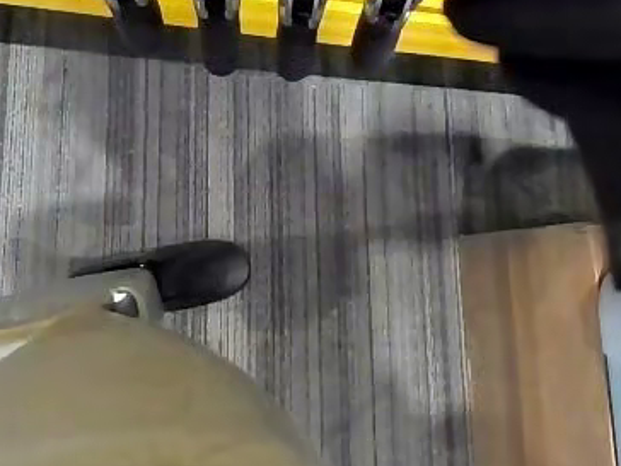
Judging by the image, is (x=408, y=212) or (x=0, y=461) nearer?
(x=0, y=461)

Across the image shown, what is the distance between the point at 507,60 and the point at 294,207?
1.763 ft

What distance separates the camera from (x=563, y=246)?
0.53 meters

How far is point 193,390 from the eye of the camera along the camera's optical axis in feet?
0.49

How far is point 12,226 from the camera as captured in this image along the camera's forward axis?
1.740 feet

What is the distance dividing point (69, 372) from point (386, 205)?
530 millimetres

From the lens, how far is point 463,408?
0.67 meters

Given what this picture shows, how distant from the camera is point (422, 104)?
26.32 inches

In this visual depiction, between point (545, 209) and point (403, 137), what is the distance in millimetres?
210

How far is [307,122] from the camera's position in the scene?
2.063ft

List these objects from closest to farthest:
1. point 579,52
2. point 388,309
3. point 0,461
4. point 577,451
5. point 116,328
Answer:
1. point 579,52
2. point 0,461
3. point 116,328
4. point 577,451
5. point 388,309

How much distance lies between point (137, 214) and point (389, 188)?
0.30 m

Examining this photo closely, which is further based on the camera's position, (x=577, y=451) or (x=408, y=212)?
(x=408, y=212)

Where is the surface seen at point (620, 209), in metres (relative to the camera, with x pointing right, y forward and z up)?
(0.052, 0.097, 0.004)

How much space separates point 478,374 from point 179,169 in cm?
42.1

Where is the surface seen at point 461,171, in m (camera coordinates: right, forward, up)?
(0.187, 0.686, 0.079)

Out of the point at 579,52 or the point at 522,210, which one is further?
the point at 522,210

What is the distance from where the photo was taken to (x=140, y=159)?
0.57 meters

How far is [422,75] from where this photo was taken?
666 millimetres

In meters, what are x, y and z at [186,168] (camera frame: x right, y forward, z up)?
(-0.141, 0.584, 0.074)

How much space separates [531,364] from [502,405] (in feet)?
0.24

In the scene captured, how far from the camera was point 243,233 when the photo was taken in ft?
1.97

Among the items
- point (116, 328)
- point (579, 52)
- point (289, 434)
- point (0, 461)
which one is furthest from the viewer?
point (116, 328)
